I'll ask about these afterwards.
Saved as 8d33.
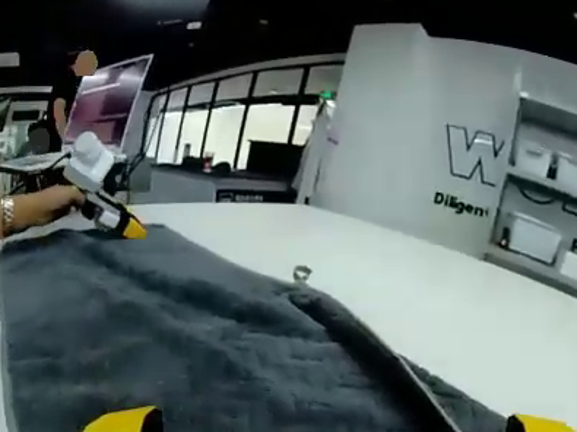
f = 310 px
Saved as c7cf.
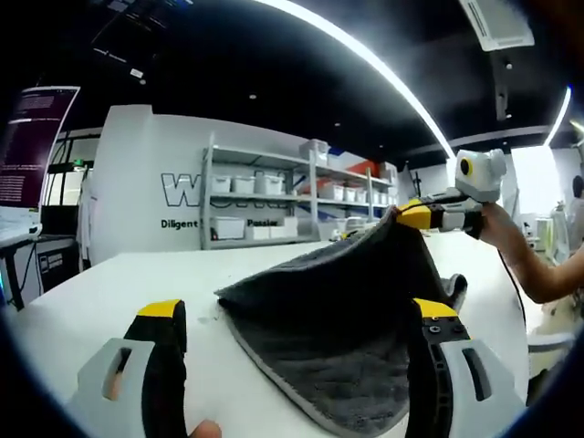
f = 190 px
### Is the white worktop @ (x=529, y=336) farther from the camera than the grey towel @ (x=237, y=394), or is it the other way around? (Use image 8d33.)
the white worktop

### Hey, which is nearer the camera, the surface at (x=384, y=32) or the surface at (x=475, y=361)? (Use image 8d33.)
the surface at (x=475, y=361)

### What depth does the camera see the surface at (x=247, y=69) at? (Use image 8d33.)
474 centimeters

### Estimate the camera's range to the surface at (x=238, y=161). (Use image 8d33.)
496 centimeters

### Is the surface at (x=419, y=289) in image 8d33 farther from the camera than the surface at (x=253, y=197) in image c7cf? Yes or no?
no

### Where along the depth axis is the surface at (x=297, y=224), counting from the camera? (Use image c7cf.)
291 centimeters

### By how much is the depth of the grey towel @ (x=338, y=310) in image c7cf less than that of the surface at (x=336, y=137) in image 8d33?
277 centimeters

